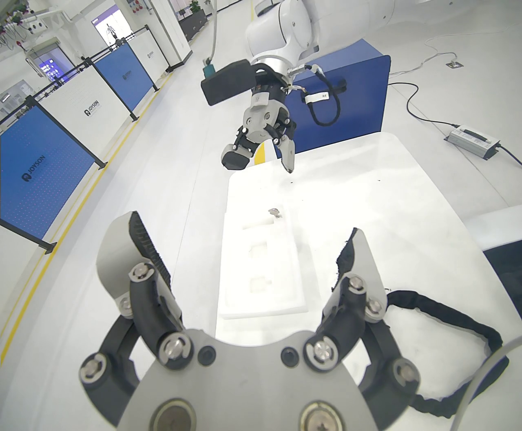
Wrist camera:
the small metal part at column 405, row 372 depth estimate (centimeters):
6.0
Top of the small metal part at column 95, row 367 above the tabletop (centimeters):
41.6
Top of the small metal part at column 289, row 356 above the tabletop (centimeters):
40.2
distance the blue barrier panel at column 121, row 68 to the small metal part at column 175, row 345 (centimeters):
518.4
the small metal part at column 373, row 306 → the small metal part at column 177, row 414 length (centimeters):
7.9
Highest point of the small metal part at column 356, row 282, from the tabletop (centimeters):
37.8
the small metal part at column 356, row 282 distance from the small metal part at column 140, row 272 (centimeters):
9.5
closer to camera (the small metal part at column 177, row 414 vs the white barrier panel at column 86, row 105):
small metal part
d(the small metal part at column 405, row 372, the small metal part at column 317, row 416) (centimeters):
3.8
